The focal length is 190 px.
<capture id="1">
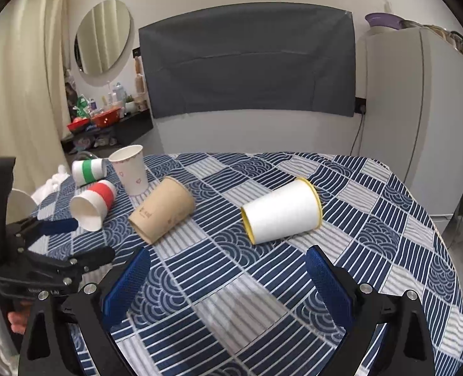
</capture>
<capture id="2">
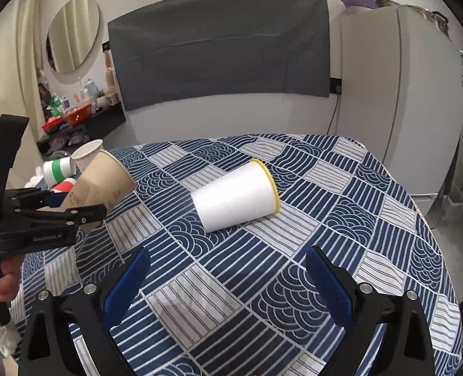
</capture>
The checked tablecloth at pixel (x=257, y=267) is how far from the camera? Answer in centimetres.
19.3
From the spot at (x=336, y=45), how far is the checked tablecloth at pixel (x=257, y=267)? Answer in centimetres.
105.1
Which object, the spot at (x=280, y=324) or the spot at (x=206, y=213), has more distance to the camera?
spot at (x=206, y=213)
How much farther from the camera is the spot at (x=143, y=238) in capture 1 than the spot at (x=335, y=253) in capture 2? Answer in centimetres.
6.7
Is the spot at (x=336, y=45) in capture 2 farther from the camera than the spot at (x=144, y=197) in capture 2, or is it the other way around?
spot at (x=336, y=45) in capture 2
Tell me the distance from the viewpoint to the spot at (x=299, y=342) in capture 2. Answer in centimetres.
12.3
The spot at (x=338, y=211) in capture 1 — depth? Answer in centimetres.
28.0
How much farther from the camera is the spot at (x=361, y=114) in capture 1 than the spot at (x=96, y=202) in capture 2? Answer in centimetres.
64.1
